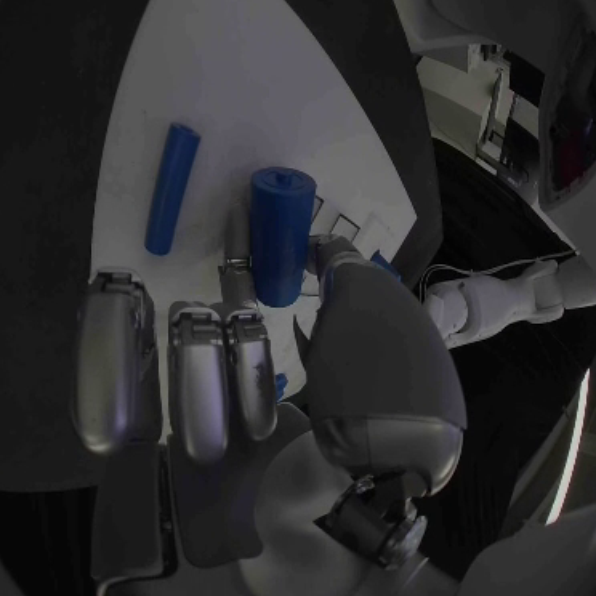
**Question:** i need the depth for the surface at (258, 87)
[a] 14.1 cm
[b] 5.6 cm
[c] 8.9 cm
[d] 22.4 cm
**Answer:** [c] 8.9 cm

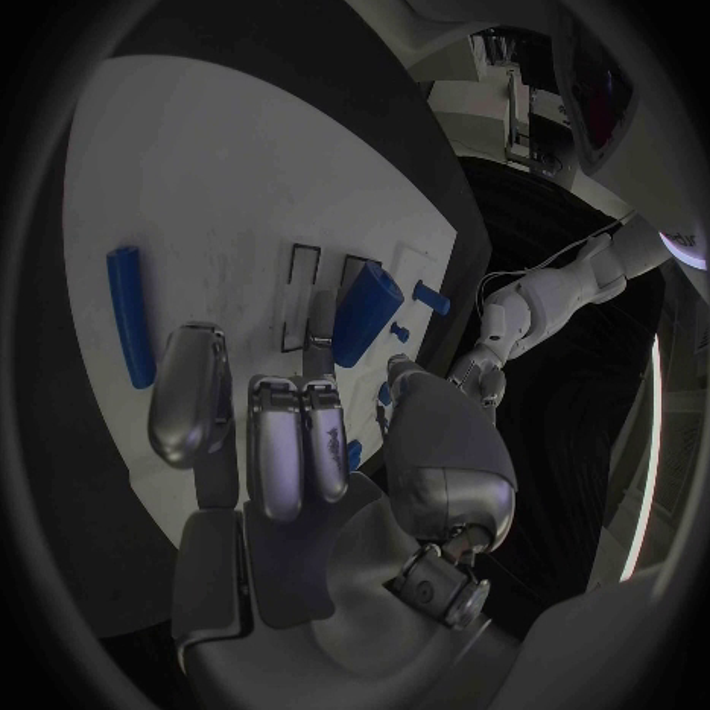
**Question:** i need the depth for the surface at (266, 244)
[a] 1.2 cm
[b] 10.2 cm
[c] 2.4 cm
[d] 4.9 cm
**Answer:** [b] 10.2 cm

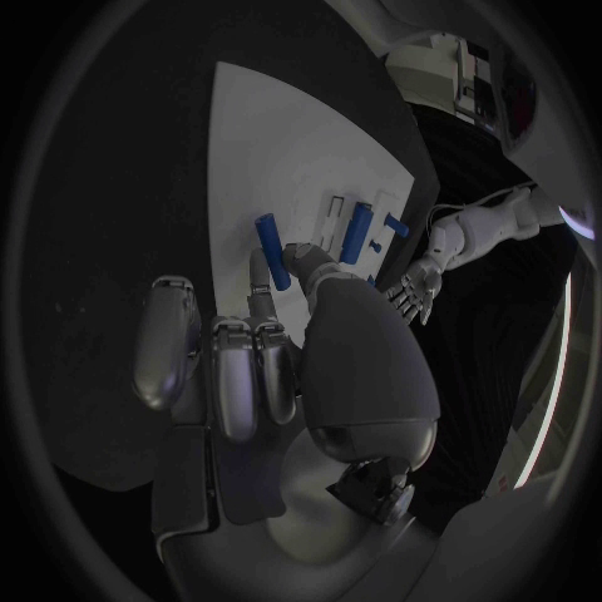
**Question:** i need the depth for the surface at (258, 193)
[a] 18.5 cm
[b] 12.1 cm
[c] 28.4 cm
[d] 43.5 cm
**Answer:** [b] 12.1 cm

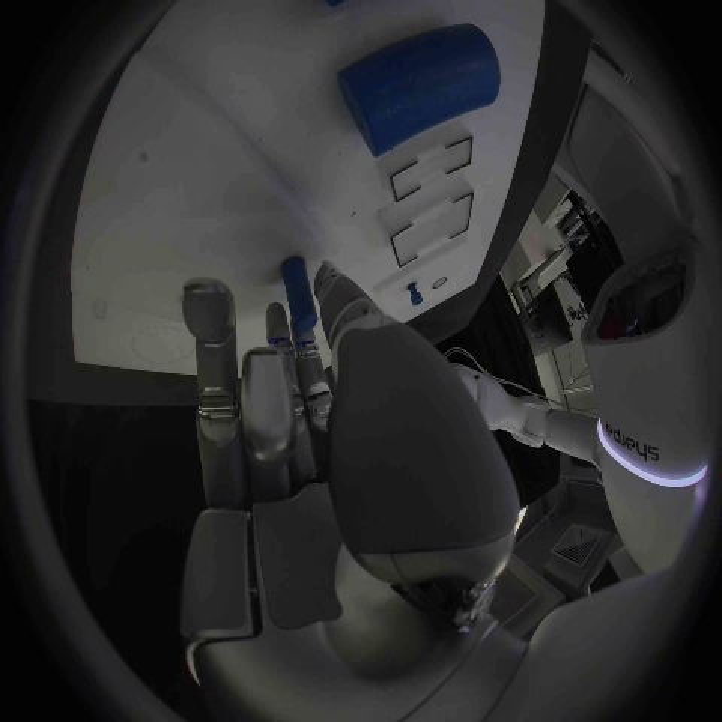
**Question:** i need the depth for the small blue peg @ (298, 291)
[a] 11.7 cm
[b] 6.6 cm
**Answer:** [a] 11.7 cm

